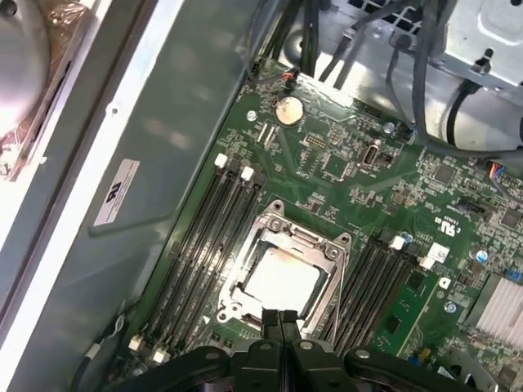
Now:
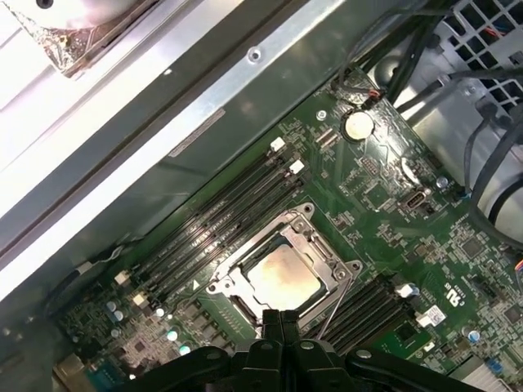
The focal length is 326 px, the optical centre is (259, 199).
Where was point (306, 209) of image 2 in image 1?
[276, 207]
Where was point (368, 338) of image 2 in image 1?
[386, 300]
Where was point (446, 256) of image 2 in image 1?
[424, 193]
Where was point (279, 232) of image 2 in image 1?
[260, 239]
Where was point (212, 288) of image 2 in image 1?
[223, 316]
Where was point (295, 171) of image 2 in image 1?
[247, 178]
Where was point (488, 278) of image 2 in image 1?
[471, 196]
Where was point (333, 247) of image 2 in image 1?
[315, 230]
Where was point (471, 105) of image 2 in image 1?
[386, 45]
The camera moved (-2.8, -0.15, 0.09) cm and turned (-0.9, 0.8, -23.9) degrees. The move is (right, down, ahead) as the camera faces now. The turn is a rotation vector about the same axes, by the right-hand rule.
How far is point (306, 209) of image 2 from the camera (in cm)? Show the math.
Same point in image 1: (276, 207)
Lens distortion: small
Without the rotation = (276, 207) rotated by (0.9, -0.8, 23.9) degrees = (268, 207)
Disparity in x = 268 - 306 = -38 px
Pixels from centre = 268 - 259 = 9 px
Depth = (focal length * move right - pixels from centre * move ahead) / disparity = (326 * (-2.8) - 9 * 0.09) / (-38) = (-912.8 - 0.81) / (-38) = -913.61 / (-38) = 24.0 cm
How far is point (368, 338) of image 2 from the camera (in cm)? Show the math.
Same point in image 1: (386, 300)
Lens distortion: small
Without the rotation = (386, 300) rotated by (0.9, -0.8, 23.9) degrees = (330, 335)
Disparity in x = 330 - 368 = -38 px
Pixels from centre = 330 - 259 = 71 px
Depth = (focal length * move right - pixels from centre * move ahead) / disparity = (326 * (-2.8) - 71 * 0.09) / (-38) = (-912.8 - 6.39) / (-38) = -919.19 / (-38) = 24.2 cm
